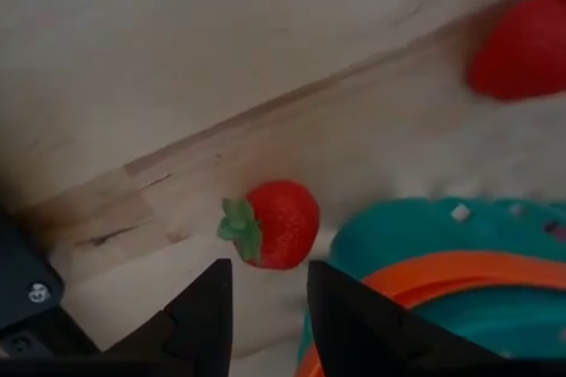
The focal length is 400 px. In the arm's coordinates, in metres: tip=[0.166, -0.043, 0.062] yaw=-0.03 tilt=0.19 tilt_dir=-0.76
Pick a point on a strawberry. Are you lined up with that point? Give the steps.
Strawberry: pixel (270, 224)
Where the gripper would land: (244, 209)
Offset right in the image ≈ 0.011 m
Offset up in the image ≈ -0.009 m
Image right, in the arm's axes = (cos(yaw), sin(yaw)) = (cos(-0.03), sin(-0.03)) = (1.000, -0.030)
Image up, in the arm's axes = (-sin(yaw), cos(yaw)) = (0.030, 1.000)
Move = offset right × image right + offset up × image up = 0.011 × (1.000, -0.030) + (-0.009) × (0.030, 1.000) = (0.011, -0.009) m
Goal = tip + move = (0.166, -0.043) + (0.011, -0.009) = (0.177, -0.052) m
Length of the move = √(0.011² + (-0.009)²) = 0.014 m
Lined up (within 0.02 m)? 0.014 < 0.02, so yes
